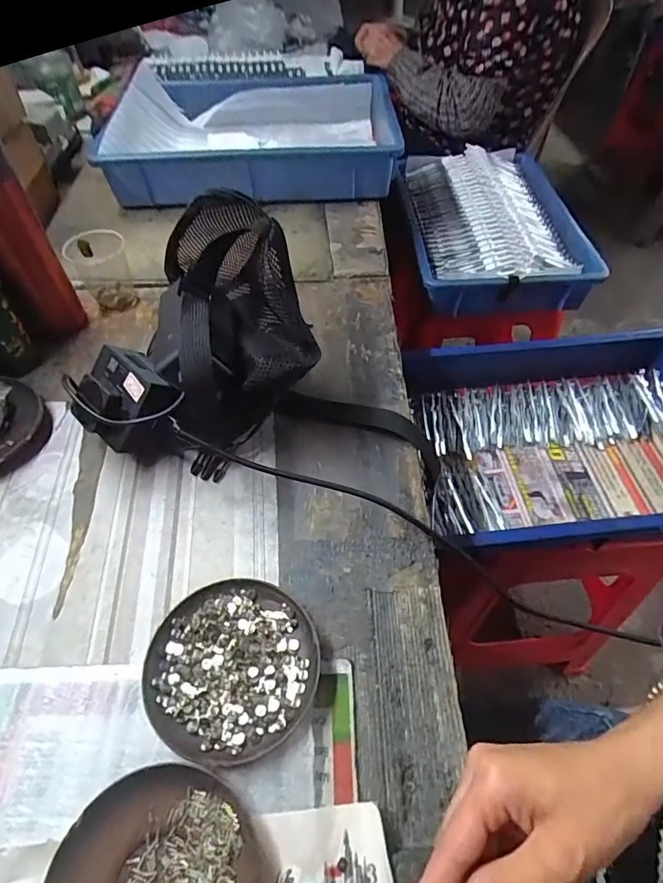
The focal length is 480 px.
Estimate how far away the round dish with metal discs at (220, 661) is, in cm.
33.7
